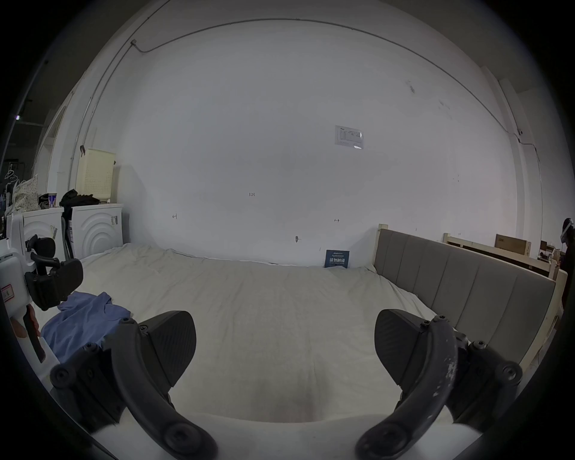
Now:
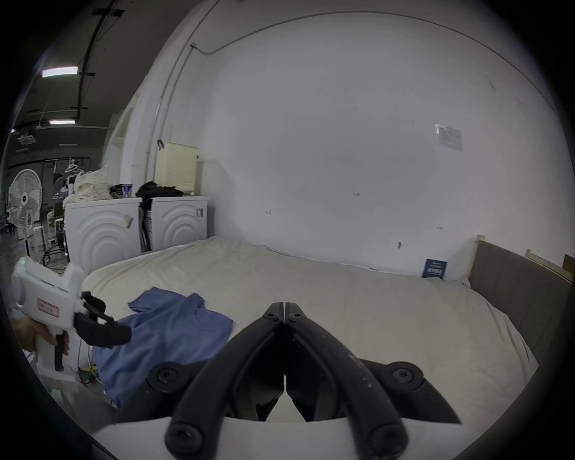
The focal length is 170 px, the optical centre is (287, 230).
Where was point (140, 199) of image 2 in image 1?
[62, 209]
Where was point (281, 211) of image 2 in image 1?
[185, 214]
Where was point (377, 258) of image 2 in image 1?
[277, 253]
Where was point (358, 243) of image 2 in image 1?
[256, 240]
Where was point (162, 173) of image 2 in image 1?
[82, 181]
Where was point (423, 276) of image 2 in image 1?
[325, 266]
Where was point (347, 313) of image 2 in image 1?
[229, 302]
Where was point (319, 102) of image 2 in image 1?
[226, 108]
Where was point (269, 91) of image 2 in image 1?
[185, 96]
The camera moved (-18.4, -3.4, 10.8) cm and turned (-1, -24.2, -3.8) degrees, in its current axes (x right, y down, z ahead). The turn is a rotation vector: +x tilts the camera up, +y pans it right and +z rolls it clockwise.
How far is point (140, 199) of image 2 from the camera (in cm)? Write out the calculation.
Match in image 1: (62, 209)
Lens distortion: too large to triangulate
Estimated depth ≈ 85.1 cm
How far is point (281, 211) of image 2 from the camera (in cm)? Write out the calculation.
Match in image 1: (185, 214)
Lens distortion: too large to triangulate
Estimated depth ≈ 126.9 cm
